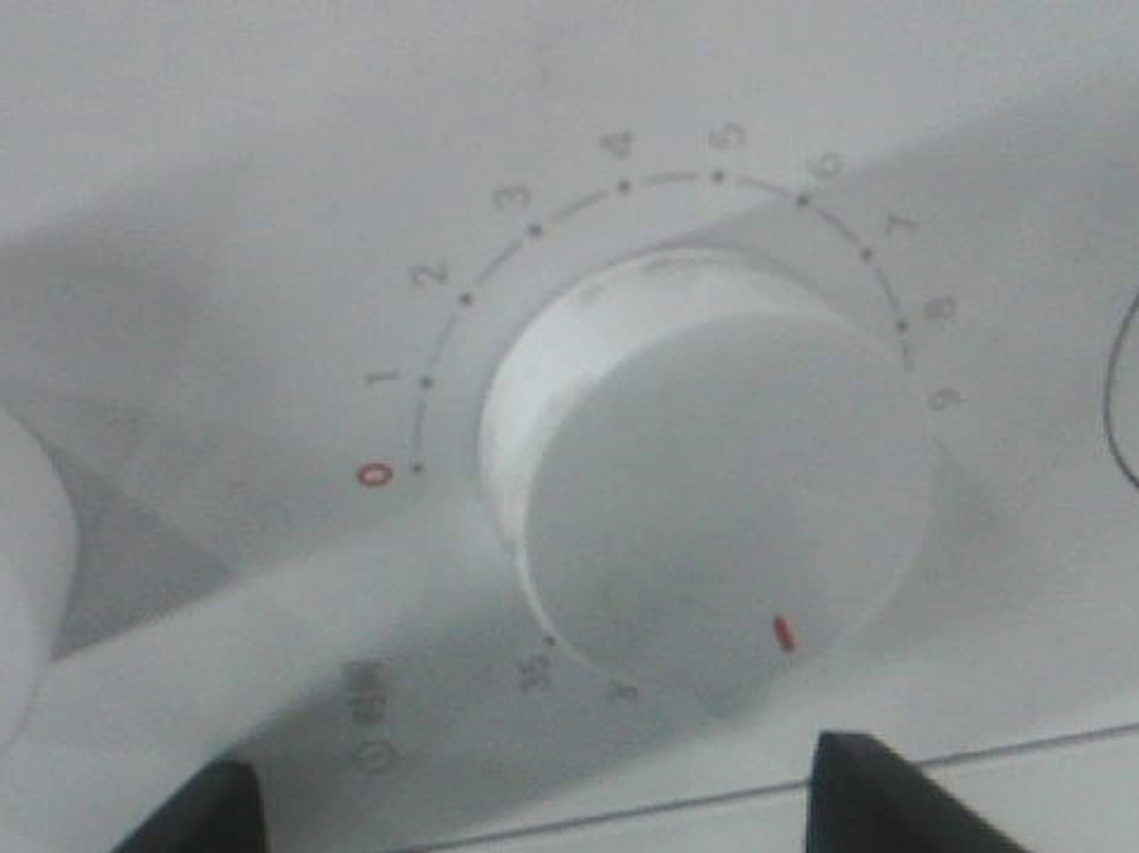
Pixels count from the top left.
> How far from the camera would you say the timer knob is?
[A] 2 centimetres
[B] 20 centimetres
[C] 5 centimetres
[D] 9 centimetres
[D] 9 centimetres
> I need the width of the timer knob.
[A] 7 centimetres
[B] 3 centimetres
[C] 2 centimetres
[B] 3 centimetres
